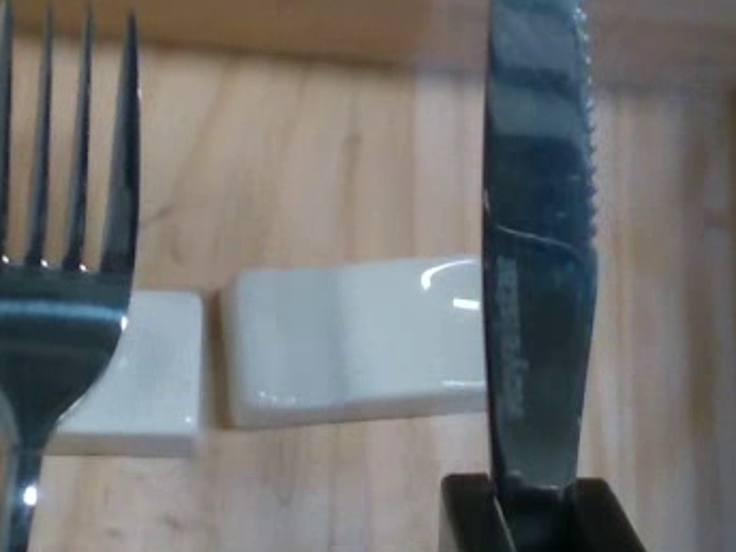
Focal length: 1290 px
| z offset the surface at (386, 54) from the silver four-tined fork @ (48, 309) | 5 cm |
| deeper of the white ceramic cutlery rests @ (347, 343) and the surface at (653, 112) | The surface at (653, 112) |
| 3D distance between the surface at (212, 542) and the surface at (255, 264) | 6 cm |
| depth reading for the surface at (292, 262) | 29 cm |
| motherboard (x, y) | Not in view |
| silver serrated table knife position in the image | (540, 255) |
